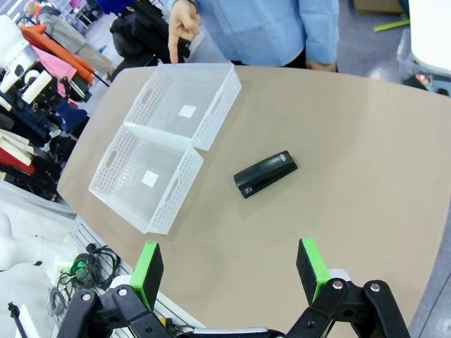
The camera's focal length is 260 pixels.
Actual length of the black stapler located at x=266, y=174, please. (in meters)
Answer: That's around 0.111 meters.
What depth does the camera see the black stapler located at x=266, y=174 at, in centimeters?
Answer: About 45.7 centimeters.
